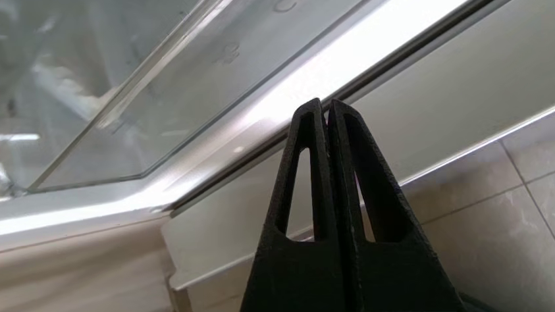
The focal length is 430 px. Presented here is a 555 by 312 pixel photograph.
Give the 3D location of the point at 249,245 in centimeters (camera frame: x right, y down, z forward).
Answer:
(-2.1, 6.6, 32.3)

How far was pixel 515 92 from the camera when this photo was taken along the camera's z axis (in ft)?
0.684

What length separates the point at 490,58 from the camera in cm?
21.4

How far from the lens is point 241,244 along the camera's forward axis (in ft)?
1.076

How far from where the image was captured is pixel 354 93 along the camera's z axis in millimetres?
252

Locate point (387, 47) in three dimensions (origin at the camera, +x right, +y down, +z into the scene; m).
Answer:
(0.061, -0.060, 0.231)

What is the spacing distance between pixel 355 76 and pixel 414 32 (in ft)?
0.133

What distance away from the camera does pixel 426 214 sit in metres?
1.033

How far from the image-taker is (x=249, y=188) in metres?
0.314

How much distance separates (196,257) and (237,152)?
11.2 cm

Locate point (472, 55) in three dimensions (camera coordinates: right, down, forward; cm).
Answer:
(10.3, -5.3, 21.8)

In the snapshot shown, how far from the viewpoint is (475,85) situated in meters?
0.219

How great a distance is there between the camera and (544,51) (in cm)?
20.0

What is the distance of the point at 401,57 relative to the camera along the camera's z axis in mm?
233

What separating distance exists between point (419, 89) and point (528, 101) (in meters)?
0.055

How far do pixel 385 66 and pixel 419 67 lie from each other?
1.9 centimetres
